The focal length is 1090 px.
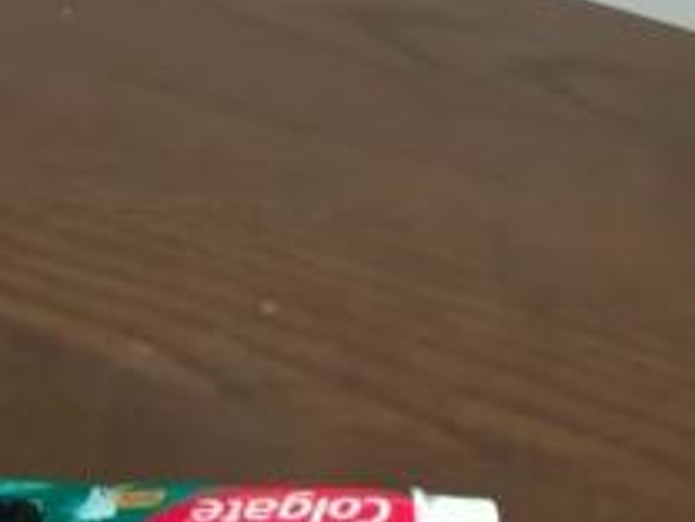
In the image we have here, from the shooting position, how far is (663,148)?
1.602 feet

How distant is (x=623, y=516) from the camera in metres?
0.317

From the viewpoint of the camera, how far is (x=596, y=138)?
481mm

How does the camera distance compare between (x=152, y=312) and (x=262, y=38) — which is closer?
(x=152, y=312)

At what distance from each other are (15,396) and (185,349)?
0.048 metres

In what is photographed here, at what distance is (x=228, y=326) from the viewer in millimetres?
347

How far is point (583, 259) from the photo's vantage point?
409 millimetres

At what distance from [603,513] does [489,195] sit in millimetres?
153

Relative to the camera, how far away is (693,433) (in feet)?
1.140

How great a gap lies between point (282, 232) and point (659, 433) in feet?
0.475

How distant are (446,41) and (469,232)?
14.8 centimetres

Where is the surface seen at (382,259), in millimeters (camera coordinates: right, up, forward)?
(13, 1, 386)

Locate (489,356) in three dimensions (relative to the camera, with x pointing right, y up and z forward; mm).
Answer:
(47, -31, 358)

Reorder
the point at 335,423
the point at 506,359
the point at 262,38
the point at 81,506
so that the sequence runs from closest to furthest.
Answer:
the point at 81,506 → the point at 335,423 → the point at 506,359 → the point at 262,38

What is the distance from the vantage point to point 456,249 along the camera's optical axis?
0.399m

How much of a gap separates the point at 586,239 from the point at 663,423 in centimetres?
9.4

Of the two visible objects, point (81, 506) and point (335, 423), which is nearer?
point (81, 506)

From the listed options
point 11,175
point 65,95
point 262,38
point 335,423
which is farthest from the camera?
point 262,38

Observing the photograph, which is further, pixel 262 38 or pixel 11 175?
pixel 262 38

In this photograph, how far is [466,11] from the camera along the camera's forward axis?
554 millimetres

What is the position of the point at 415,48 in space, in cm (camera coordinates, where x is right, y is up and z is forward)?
(3.3, 10.0, 51.0)

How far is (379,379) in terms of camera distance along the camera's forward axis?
0.341 m

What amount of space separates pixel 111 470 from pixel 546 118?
0.265m
